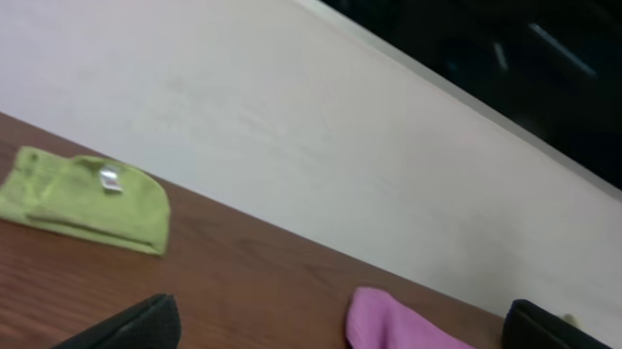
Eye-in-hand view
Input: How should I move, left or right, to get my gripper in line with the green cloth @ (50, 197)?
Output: That's left.
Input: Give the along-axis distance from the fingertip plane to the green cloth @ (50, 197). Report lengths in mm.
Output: Approx. 254 millimetres.
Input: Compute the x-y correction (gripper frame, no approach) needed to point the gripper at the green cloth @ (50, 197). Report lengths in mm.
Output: The gripper should go 303 millimetres left and 98 millimetres down.
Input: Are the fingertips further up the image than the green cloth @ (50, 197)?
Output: No.
